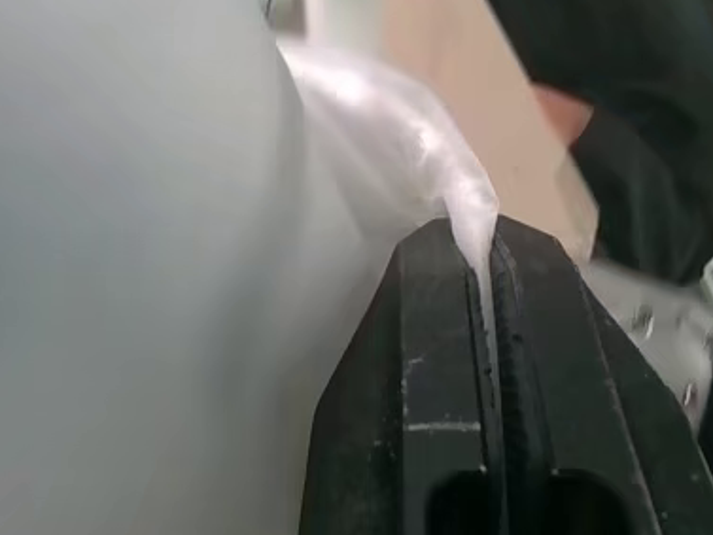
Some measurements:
The camera is separated from point column 394, row 282 by 7.6 cm.
From point column 556, row 329 to point column 394, row 282 it is 1.7 cm.
The distance between the camera and point column 645, row 428 comes out to 6.3 cm.
distance from point column 502, row 522 to point column 415, row 367 is roughly 1.5 cm
The camera sees point column 556, row 329 at a depth of 6.8 cm.
